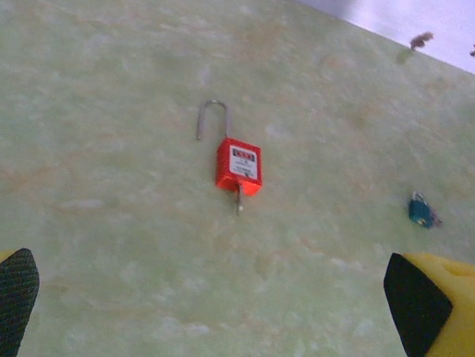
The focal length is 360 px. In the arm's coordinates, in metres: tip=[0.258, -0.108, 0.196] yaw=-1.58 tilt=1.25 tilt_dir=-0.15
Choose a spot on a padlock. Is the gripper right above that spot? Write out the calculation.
Padlock: pixel (237, 157)
Spot straight below the gripper: (94, 355)
Gap right in the picture: about 0.091 m
Gap up in the picture: about 0.163 m
Picture right, in the arm's axes = (cos(yaw), sin(yaw)) = (cos(-1.58), sin(-1.58)) = (-0.009, -1.000)
Picture up, in the arm's axes = (-sin(yaw), cos(yaw)) = (1.000, -0.009)
Move = gap right * picture right + gap up * picture up = 0.091 * (-0.009, -1.000) + 0.163 * (1.000, -0.009) = (0.162, -0.092) m
New position = tip + move = (0.258, -0.108) + (0.162, -0.092) = (0.420, -0.200) m
Length of the move = sqrt(0.162^2 + (-0.092)^2) = 0.186 m
Lined up (within 0.02 m)? 0.186 >= 0.02, so no
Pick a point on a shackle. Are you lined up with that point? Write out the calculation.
Shackle: pixel (211, 102)
Spot straight below the gripper: (94, 355)
Gap right in the picture: about 0.069 m
Gap up in the picture: about 0.242 m
Picture right, in the arm's axes = (cos(yaw), sin(yaw)) = (cos(-1.58), sin(-1.58)) = (-0.009, -1.000)
Picture up, in the arm's axes = (-sin(yaw), cos(yaw)) = (1.000, -0.009)
Move = gap right * picture right + gap up * picture up = 0.069 * (-0.009, -1.000) + 0.242 * (1.000, -0.009) = (0.241, -0.071) m
New position = tip + move = (0.258, -0.108) + (0.241, -0.071) = (0.499, -0.179) m
Length of the move = sqrt(0.241^2 + (-0.071)^2) = 0.251 m
Lined up (within 0.02 m)? 0.251 >= 0.02, so no
